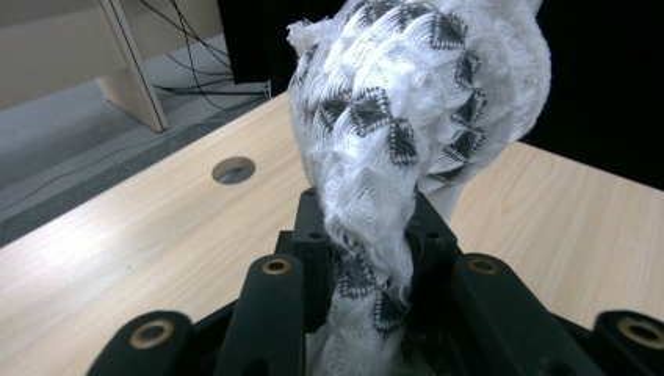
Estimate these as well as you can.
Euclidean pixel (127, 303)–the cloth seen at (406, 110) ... 0.287 metres
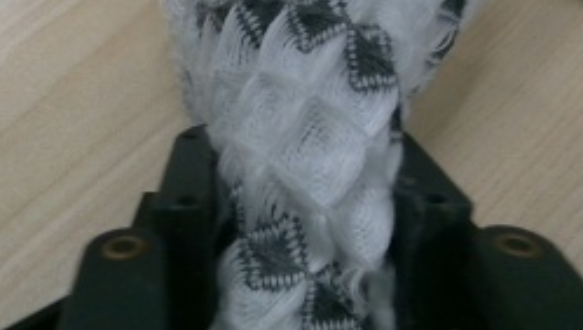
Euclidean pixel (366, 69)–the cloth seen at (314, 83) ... 0.008 metres
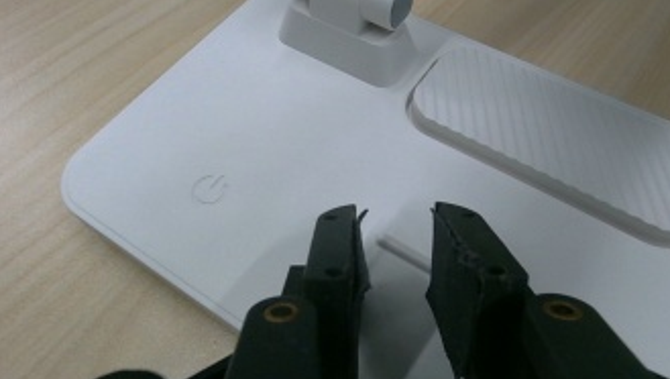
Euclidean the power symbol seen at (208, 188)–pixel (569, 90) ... 0.114 metres
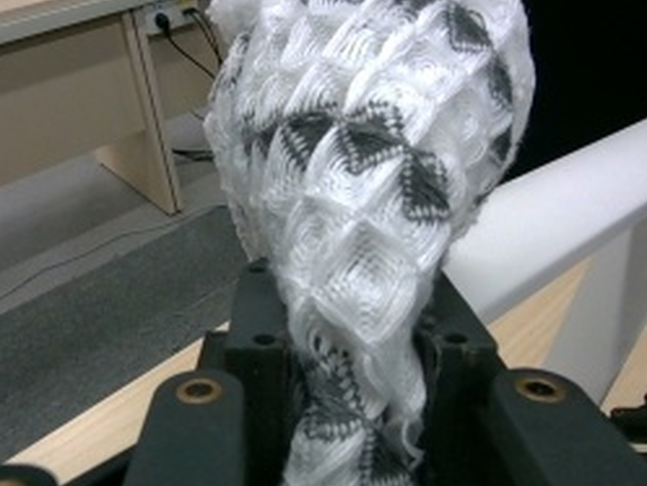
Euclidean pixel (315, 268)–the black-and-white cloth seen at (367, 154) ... 0.017 metres
